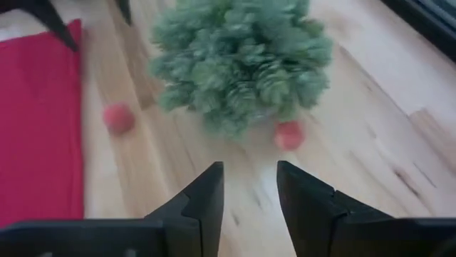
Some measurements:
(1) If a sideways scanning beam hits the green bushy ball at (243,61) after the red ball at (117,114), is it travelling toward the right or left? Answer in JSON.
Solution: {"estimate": "right"}
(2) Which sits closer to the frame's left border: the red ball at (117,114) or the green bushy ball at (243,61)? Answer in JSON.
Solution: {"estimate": "the red ball"}
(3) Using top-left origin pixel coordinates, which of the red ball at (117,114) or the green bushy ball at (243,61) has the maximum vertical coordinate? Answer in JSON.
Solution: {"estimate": "the red ball"}
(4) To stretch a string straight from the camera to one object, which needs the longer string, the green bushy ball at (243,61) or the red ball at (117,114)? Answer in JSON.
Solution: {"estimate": "the red ball"}
